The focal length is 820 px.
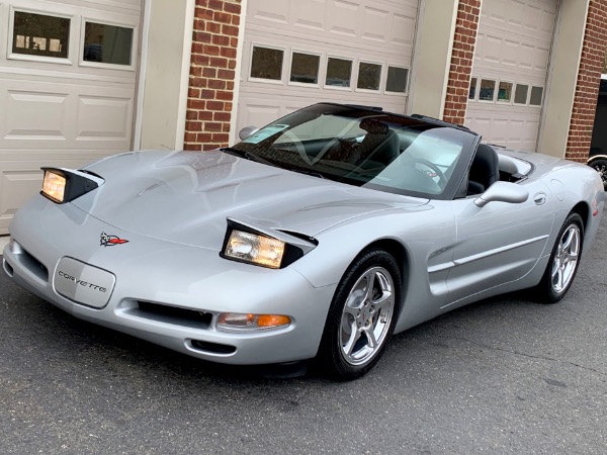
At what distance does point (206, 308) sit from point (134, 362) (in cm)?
69

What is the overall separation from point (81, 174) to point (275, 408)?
5.41ft

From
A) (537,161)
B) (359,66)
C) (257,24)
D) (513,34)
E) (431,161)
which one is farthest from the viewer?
(513,34)

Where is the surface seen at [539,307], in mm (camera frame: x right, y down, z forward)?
(1739, 592, 6012)

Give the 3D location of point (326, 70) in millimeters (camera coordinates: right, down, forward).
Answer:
(242, -1672, 8680)

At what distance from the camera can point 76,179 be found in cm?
423

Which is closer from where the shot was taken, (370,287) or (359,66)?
(370,287)

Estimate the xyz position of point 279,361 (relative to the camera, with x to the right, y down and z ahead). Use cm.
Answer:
(-11, 60, 364)

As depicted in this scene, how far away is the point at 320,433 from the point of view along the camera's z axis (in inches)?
136

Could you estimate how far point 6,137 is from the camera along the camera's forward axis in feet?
20.1

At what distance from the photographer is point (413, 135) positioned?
16.7 ft

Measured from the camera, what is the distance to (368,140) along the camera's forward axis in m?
5.04

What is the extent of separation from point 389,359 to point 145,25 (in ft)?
12.4

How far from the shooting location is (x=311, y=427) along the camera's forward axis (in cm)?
350

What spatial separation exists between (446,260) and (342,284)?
983 mm

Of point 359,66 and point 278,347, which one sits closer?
point 278,347

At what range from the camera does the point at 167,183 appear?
430cm

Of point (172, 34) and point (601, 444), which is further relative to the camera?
point (172, 34)

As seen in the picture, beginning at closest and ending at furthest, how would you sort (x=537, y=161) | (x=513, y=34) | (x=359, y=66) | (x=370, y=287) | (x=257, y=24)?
(x=370, y=287), (x=537, y=161), (x=257, y=24), (x=359, y=66), (x=513, y=34)

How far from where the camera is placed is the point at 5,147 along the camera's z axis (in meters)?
6.14

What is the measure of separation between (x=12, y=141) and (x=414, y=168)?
10.4 feet

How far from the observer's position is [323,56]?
8.59m

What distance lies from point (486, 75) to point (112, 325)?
8.89 metres
